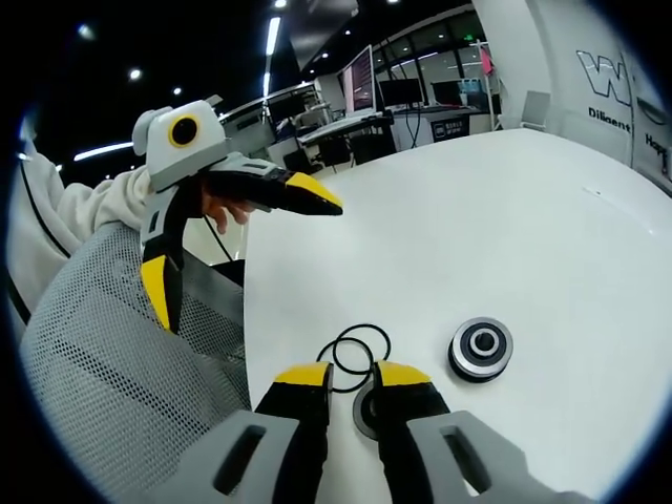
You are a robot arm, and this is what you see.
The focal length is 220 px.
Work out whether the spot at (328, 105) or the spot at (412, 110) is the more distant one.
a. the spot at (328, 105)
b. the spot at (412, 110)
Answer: a
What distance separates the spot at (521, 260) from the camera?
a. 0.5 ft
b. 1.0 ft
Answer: a
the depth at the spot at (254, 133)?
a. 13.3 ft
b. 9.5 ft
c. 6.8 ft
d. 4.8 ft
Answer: a
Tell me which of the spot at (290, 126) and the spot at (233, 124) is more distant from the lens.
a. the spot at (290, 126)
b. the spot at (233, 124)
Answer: b
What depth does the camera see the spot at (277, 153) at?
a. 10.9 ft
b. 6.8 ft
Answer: a
